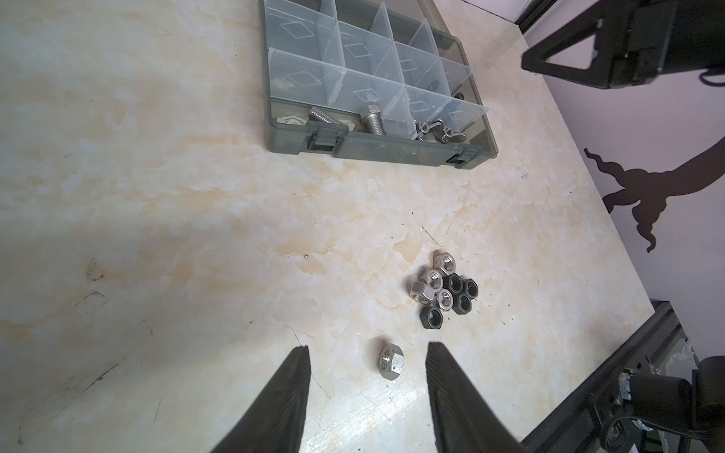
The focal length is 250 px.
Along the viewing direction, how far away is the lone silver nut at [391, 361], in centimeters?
approx. 21.9cm

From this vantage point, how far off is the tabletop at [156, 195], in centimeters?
approx. 19.9cm

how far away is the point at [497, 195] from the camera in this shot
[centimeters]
approx. 39.6cm

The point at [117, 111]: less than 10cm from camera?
no

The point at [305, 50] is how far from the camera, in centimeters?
approx. 29.6cm

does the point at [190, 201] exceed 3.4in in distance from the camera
yes

